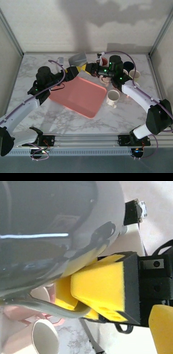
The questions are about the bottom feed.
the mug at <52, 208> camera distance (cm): 6.0
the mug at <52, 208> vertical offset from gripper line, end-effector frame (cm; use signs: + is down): -5.7
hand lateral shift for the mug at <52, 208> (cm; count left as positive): 0.7
